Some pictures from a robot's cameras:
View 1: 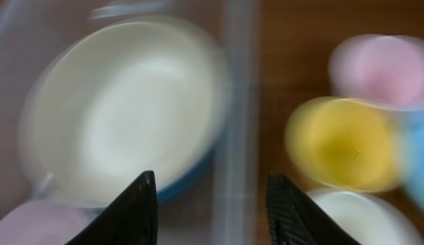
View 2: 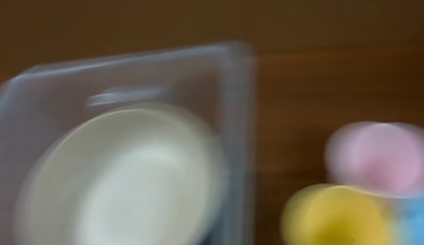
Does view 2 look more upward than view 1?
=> Yes
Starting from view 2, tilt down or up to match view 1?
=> Down
